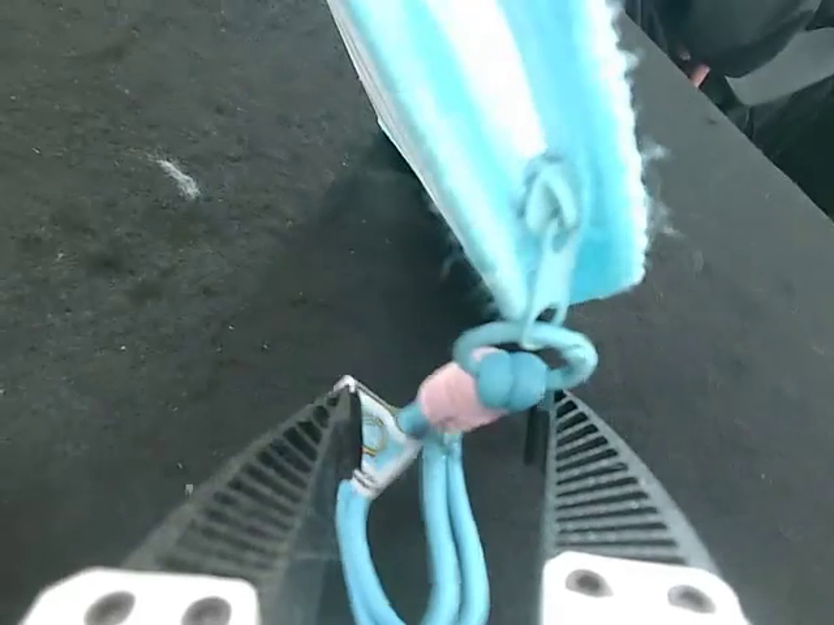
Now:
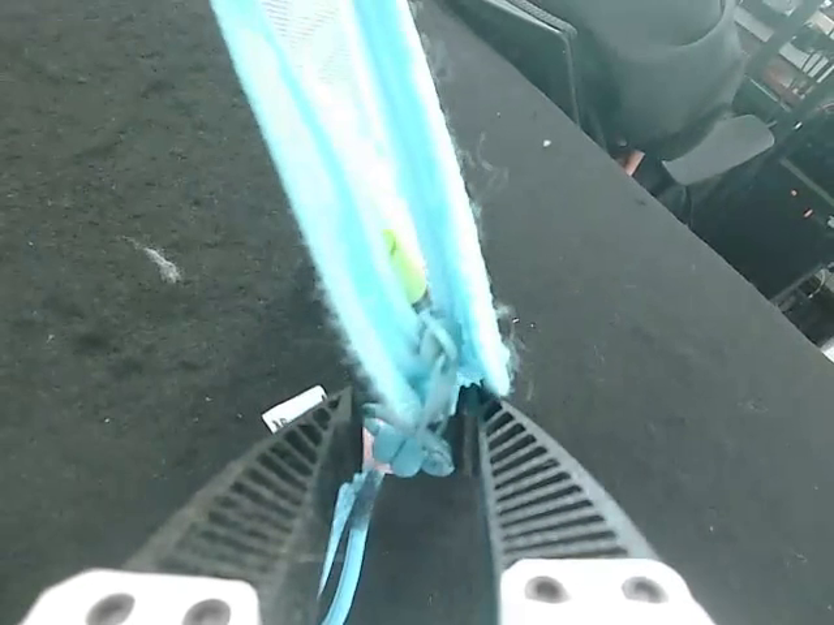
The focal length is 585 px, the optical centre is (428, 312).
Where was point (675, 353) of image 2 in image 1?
[742, 292]
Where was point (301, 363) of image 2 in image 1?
[332, 293]
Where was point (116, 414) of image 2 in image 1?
[133, 342]
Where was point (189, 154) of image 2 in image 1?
[208, 54]
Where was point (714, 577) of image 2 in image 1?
[771, 534]
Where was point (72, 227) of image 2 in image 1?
[81, 134]
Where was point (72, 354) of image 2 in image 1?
[84, 276]
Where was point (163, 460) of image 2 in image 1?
[184, 392]
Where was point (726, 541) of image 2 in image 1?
[786, 496]
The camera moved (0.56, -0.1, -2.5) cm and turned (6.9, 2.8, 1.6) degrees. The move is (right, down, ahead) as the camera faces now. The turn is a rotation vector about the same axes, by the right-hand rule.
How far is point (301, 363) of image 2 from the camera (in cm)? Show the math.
Match in image 1: (332, 293)
Lens distortion: small
Corrected for the turn = (332, 293) rotated by (-6.9, -2.8, -1.6) degrees = (302, 367)
Shift in y = 367 - 363 = 4 px, too small to triangulate
Depth: about 25.4 cm
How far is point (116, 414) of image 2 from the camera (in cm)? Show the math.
Match in image 1: (133, 342)
Lens distortion: small
Corrected for the turn = (133, 342) rotated by (-6.9, -2.8, -1.6) degrees = (93, 424)
Shift in x = 93 - 116 = -23 px
Pixels from centre = 93 - 428 = -335 px
Depth = (focal length * move right - pixels from centre * move ahead) / shift = (585 * 0.56 - (-335) * (-2.5)) / (-23) = (327.6 - 837.5) / (-23) = -509.9 / (-23) = 22.2 cm
